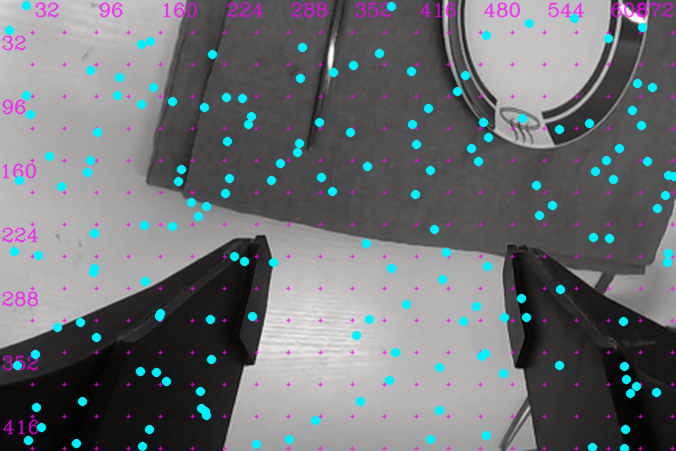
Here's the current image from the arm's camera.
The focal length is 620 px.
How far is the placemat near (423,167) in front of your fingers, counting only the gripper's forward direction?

I'd say 20.4 cm.

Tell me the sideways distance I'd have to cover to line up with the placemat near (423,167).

It comes to 1.6 cm right.

